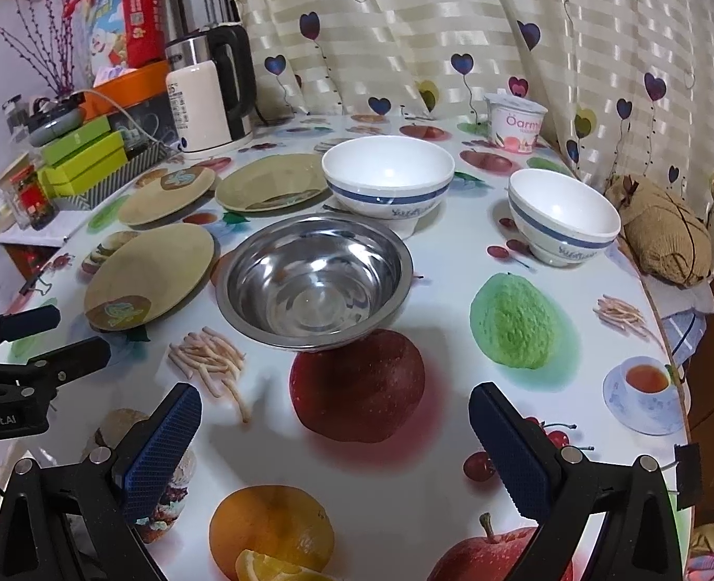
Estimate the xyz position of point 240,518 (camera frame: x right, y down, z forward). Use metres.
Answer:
(-0.058, 0.119, 0.128)

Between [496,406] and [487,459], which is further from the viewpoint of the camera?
[487,459]

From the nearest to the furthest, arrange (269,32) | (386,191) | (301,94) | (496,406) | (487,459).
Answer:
(496,406)
(487,459)
(386,191)
(269,32)
(301,94)

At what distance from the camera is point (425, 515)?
130 mm

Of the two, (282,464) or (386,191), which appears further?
(386,191)

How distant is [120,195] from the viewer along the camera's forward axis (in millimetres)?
435

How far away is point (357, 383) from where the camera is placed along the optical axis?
0.620 feet

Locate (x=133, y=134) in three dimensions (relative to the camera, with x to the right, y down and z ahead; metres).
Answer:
(-0.501, -0.360, 0.537)

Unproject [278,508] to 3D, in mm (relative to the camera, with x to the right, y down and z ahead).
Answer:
(-38, 112, 134)

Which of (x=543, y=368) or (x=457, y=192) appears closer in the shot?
(x=543, y=368)

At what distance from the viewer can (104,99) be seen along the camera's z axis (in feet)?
1.493

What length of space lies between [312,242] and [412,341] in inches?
4.25

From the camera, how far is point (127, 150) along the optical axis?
50.4cm

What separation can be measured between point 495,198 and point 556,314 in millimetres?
177

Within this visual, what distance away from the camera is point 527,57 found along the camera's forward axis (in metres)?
0.432

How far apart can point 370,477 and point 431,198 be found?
0.192 m

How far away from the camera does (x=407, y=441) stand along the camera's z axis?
0.161 meters

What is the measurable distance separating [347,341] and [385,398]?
0.045 meters

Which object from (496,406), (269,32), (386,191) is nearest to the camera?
(496,406)

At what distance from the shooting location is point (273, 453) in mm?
157

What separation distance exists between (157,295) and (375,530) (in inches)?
9.78

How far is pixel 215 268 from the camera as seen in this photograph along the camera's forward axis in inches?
10.70

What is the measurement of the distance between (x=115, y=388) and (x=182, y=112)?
0.482 meters
